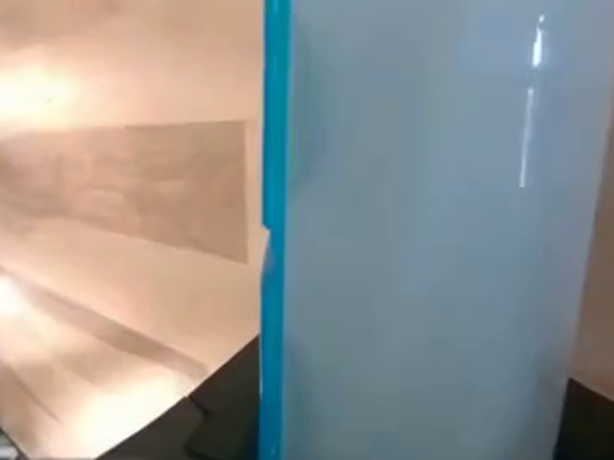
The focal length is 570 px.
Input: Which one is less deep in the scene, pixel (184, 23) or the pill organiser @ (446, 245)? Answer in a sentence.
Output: Checking pixel (184, 23) against the pill organiser @ (446, 245), the one with less depth is the pill organiser @ (446, 245).
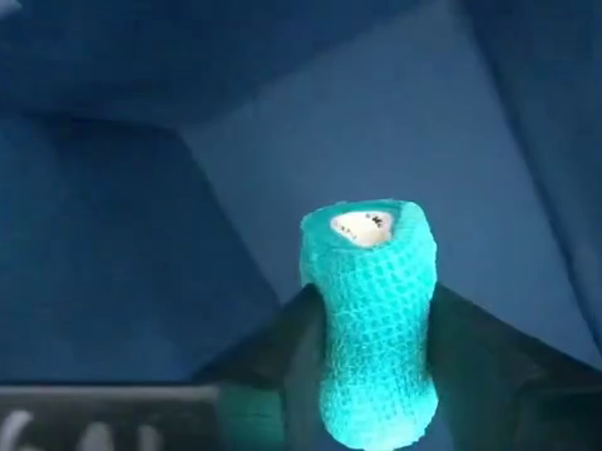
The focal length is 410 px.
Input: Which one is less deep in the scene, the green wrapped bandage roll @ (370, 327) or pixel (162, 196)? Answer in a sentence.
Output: Checking the green wrapped bandage roll @ (370, 327) against pixel (162, 196), the one with less depth is the green wrapped bandage roll @ (370, 327).
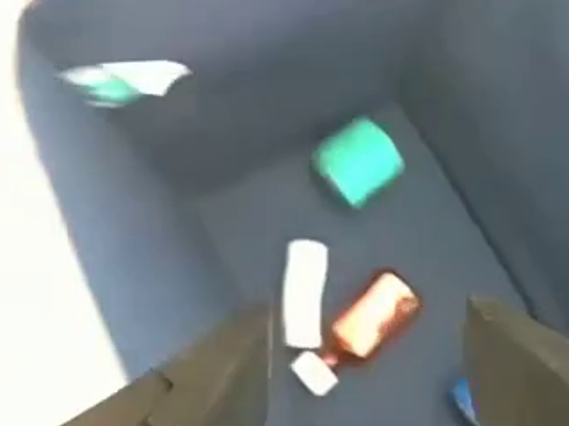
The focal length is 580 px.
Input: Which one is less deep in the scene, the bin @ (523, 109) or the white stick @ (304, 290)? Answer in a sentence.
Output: Checking the bin @ (523, 109) against the white stick @ (304, 290), the one with less depth is the bin.
